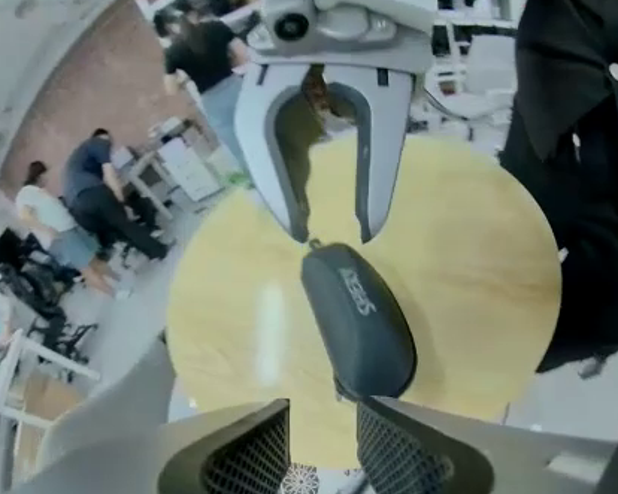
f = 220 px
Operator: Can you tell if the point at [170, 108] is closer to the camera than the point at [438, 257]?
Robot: No.
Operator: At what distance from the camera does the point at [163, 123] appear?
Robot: 2.07 metres or so.
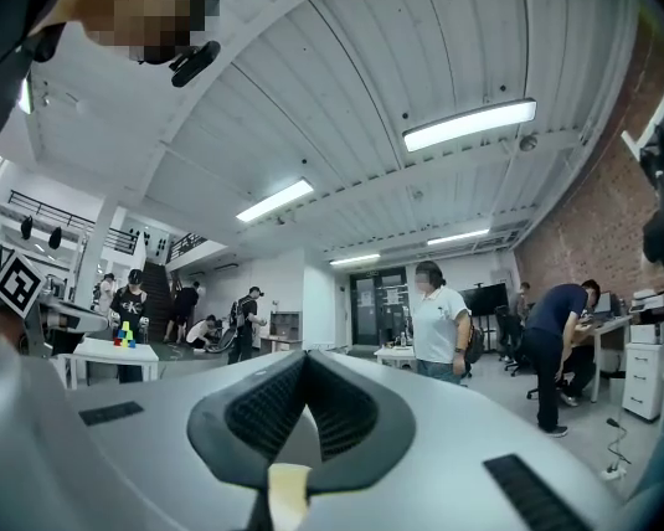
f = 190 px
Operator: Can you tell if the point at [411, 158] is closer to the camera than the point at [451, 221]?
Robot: Yes.
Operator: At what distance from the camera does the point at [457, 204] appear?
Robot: 2.92 metres or so.
